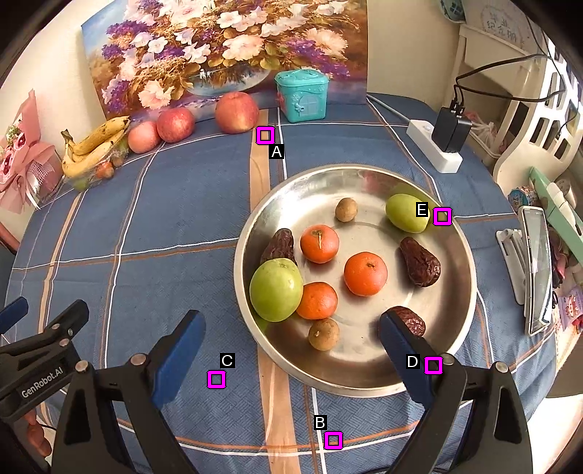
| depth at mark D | 6.1cm. |
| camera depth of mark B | 13.7cm. |
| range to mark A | 32.7cm. |
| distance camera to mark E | 20.5cm. |
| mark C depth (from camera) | 17.0cm. |
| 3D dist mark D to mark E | 20.2cm. |
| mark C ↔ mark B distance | 11.8cm. |
